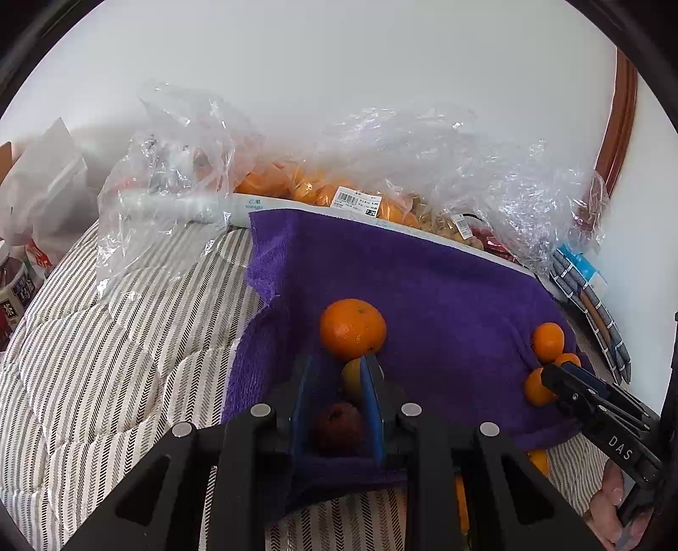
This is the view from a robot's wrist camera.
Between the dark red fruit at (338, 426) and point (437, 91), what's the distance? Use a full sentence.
The segment joining the dark red fruit at (338, 426) and point (437, 91) has a length of 0.421 metres.

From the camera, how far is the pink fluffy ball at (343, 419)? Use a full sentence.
The camera can't see the pink fluffy ball from here.

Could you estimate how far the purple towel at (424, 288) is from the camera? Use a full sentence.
The z-distance from the camera to the purple towel at (424, 288) is 0.245 metres.

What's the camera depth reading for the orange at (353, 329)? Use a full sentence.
The range from the camera to the orange at (353, 329) is 0.152 metres.

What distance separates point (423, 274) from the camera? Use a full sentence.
Point (423, 274) sits 0.258 metres from the camera.

